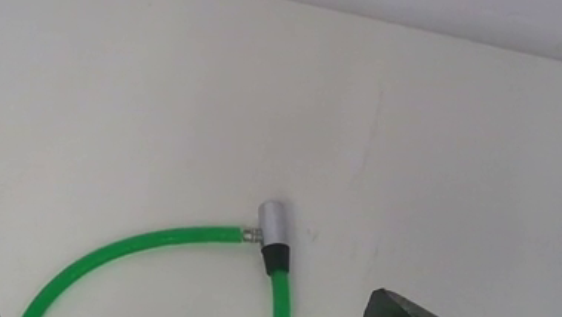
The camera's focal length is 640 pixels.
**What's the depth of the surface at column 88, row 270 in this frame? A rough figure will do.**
Roughly 47 cm

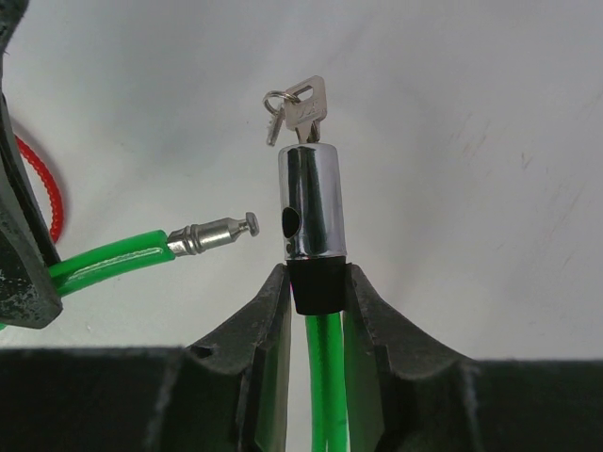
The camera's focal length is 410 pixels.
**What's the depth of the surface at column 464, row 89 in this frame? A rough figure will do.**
Roughly 27 cm

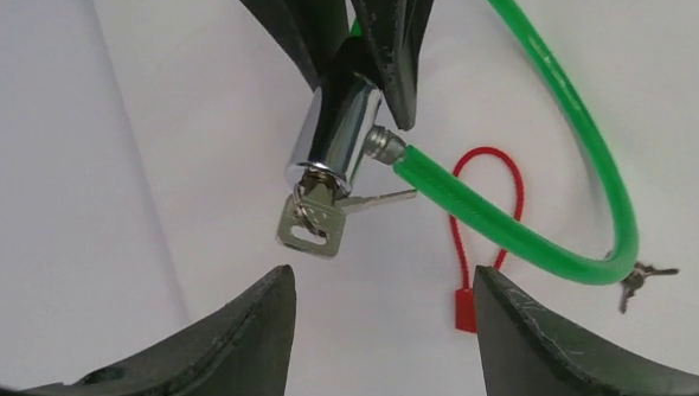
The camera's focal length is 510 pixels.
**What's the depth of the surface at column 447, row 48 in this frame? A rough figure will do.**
Roughly 39 cm

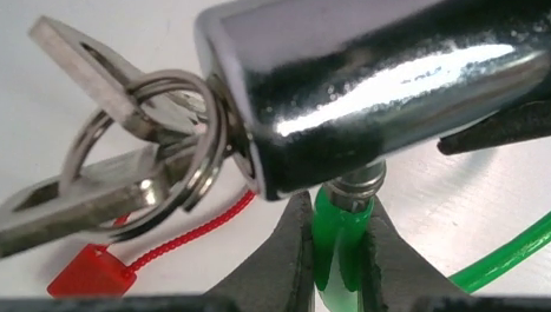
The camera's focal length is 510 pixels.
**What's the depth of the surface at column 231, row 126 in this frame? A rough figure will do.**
Roughly 5 cm

